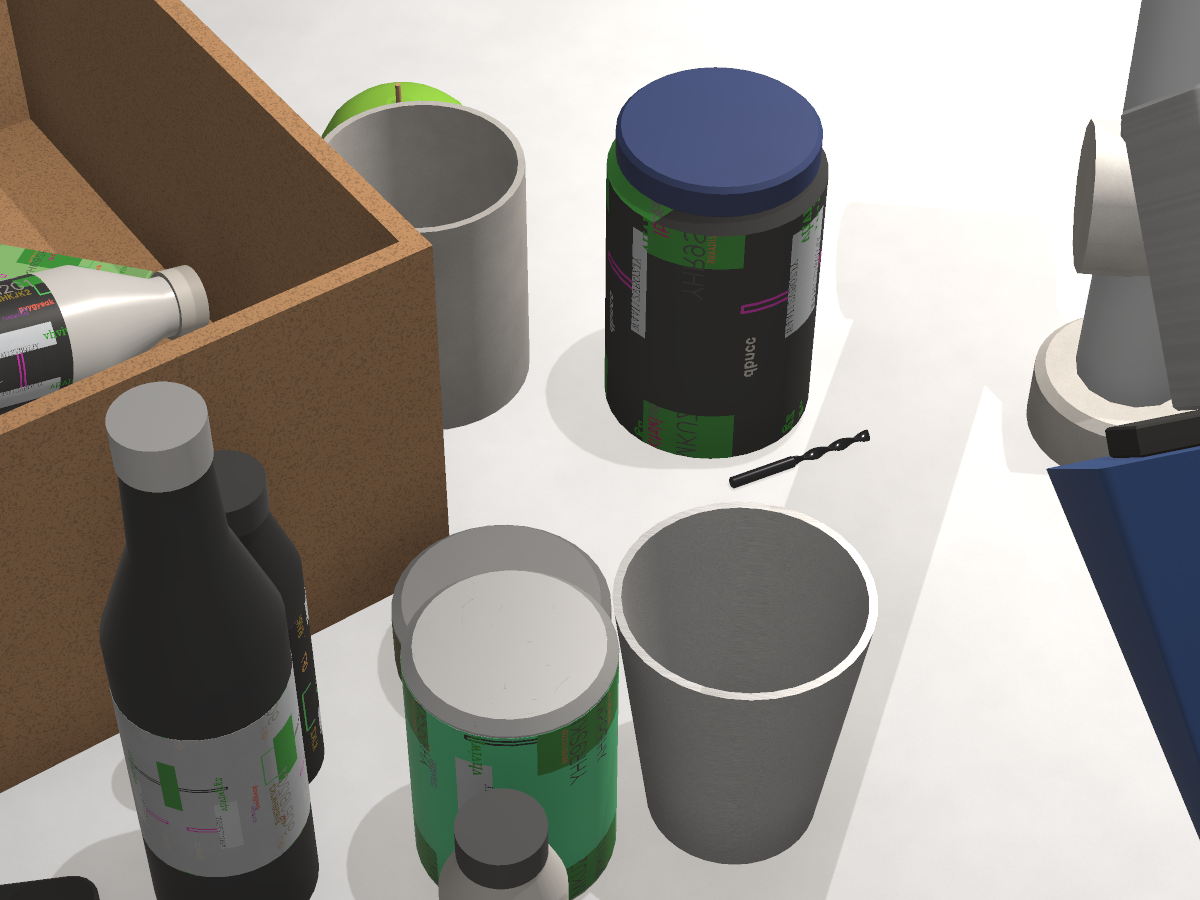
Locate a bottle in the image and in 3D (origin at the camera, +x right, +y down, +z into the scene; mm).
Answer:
(87, 324), at (-208, -51, 967)

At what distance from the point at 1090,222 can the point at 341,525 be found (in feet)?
1.026

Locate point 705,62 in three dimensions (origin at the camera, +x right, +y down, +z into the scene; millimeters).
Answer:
(54, -200, 1226)

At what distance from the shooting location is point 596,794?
2.702ft

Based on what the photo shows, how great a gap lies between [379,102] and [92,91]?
13.1cm

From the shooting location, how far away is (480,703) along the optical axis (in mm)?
783

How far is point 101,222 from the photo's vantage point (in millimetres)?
1126

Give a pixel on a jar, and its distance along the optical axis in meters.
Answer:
(713, 261), 0.935 meters

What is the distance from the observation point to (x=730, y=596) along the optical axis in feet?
2.855

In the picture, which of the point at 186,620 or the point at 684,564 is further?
the point at 684,564

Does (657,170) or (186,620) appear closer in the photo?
(186,620)

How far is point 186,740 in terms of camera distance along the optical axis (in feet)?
2.509

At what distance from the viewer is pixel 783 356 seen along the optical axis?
0.984m

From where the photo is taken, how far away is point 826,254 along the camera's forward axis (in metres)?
1.117

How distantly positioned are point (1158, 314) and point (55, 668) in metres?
0.516

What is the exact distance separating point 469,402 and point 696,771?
10.09 inches

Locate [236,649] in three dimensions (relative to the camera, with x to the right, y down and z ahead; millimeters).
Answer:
(-114, 63, 749)

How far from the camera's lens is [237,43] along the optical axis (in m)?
1.236

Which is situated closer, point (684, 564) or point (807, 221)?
point (684, 564)
